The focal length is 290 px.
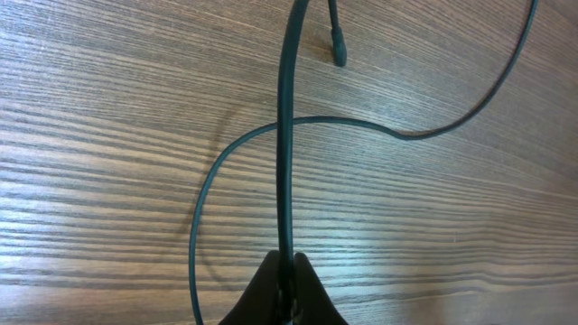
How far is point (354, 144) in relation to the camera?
0.235 meters

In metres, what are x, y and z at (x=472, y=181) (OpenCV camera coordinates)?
(0.191, 0.018, 0.303)

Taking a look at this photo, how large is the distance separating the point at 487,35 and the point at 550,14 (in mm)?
79

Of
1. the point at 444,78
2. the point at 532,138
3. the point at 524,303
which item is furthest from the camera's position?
the point at 524,303

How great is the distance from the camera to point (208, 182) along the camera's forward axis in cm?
20.0

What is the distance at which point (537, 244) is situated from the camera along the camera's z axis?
39.5 centimetres

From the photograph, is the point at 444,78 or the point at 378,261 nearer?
the point at 444,78

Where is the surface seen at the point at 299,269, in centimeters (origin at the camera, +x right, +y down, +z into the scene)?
(0.3, 2.8, 7.8)

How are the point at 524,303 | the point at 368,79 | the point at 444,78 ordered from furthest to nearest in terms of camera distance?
the point at 524,303
the point at 444,78
the point at 368,79

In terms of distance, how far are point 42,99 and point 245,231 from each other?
0.147 metres

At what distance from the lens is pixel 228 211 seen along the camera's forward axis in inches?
8.39

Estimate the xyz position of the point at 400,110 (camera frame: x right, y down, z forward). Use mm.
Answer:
(92, -44, 242)

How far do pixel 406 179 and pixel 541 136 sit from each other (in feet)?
0.614

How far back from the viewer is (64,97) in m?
0.157

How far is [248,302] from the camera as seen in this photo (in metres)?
0.062

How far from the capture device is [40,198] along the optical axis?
0.548 feet

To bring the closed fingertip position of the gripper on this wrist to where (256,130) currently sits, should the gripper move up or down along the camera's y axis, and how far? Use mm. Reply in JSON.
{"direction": "up", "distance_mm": 56}

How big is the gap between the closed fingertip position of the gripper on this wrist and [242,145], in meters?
0.120

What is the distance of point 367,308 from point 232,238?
17.7 centimetres

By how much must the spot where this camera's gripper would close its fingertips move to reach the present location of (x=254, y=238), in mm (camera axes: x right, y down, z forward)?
(-27, 25, 133)

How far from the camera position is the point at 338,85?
0.703ft

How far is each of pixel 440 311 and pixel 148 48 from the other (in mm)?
412

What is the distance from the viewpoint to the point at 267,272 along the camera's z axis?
0.077 m

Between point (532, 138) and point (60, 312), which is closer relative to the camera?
point (60, 312)

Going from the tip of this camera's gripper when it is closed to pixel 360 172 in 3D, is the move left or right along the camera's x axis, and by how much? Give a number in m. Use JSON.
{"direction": "right", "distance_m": 0.061}

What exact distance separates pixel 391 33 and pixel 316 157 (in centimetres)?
10.8

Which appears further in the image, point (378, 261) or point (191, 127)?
point (378, 261)
